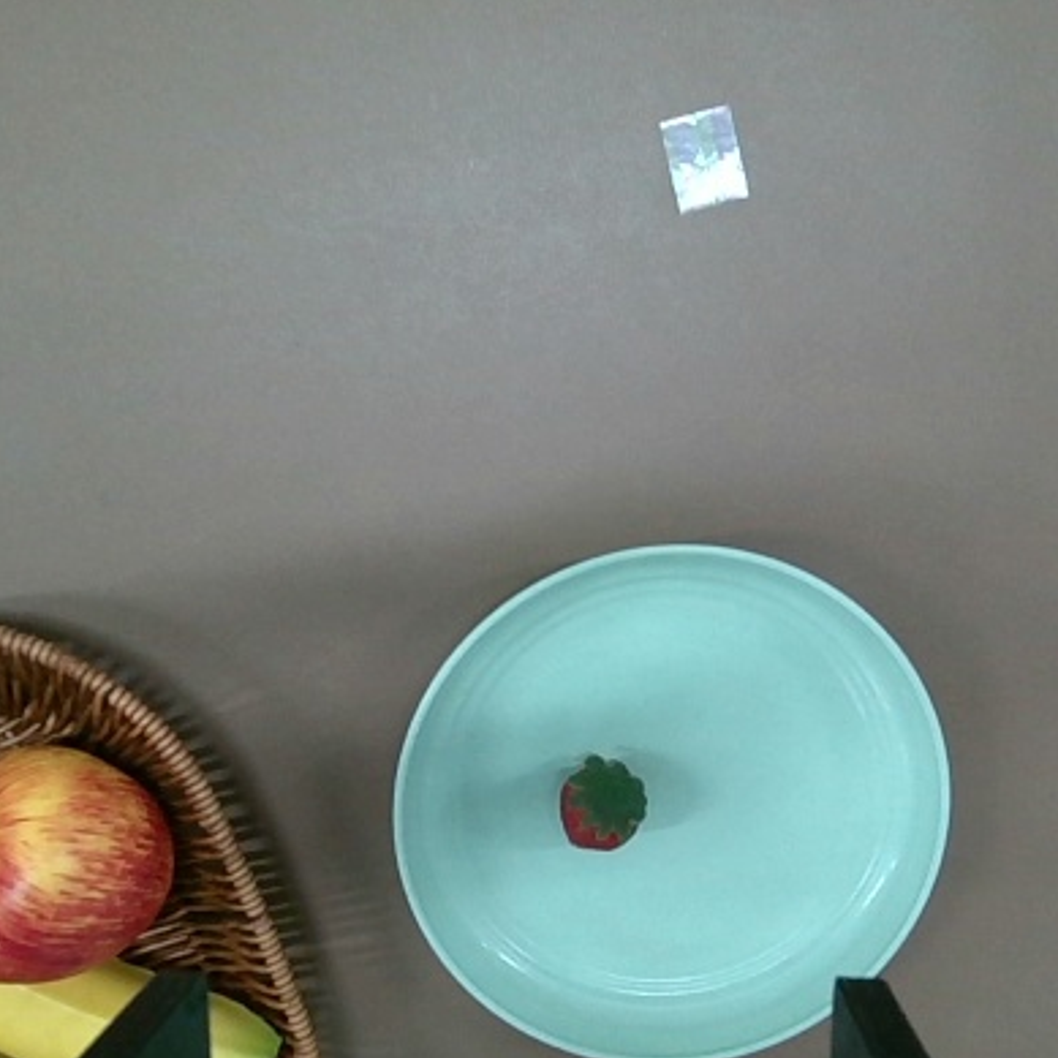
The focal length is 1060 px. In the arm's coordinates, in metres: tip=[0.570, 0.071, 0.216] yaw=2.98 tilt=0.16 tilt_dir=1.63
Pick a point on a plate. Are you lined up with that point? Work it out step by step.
Plate: at (800, 727)
Going straight down, the gripper lands at: (539, 635)
Error right in the image ≈ 0.094 m
Error up in the image ≈ -0.039 m
Image right, in the arm's axes = (cos(yaw), sin(yaw)) = (cos(2.98), sin(2.98)) = (-0.987, 0.161)
Image up, in the arm's axes = (-sin(yaw), cos(yaw)) = (-0.161, -0.987)
Move = error right * image right + error up * image up = 0.094 * (-0.987, 0.161) + (-0.039) * (-0.161, -0.987) = (-0.086, 0.054) m
Target = tip + move = (0.570, 0.071) + (-0.086, 0.054) = (0.484, 0.125) m
Distance to move = sqrt((-0.086)^2 + 0.054^2) = 0.102 m
Lined up (within 0.02 m)? 0.102 >= 0.02, so no
